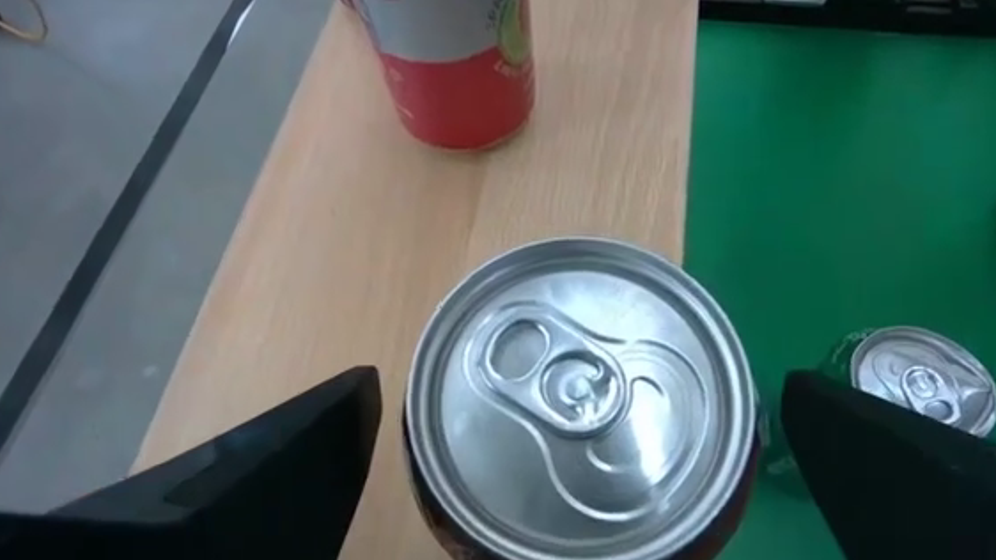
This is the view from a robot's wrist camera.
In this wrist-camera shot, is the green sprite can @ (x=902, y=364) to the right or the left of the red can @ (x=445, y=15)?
right
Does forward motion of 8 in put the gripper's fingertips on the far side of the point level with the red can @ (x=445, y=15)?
yep
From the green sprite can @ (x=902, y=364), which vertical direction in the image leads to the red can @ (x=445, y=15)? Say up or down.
up
